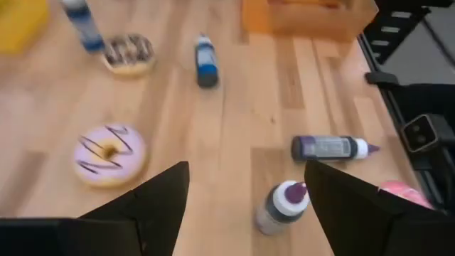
between the purple cap seen at (296, 190) and the purple-capped bottle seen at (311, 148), the one farther from the fingertips is the purple-capped bottle.
Since the purple nozzle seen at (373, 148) won't move, the purple cap seen at (296, 190) must go to the right in the image to meet it.
the purple nozzle is the destination; in depth from the camera, the purple cap seen at (296, 190) goes farther
The answer for where the purple nozzle is vertically in the image relative to the purple cap seen at (296, 190) is up.
